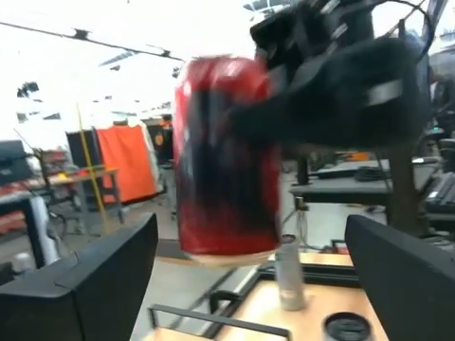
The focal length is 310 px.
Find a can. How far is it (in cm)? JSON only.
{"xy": [227, 162], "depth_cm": 17.6}
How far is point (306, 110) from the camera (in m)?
0.184
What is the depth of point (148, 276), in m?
0.097
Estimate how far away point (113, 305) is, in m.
0.073
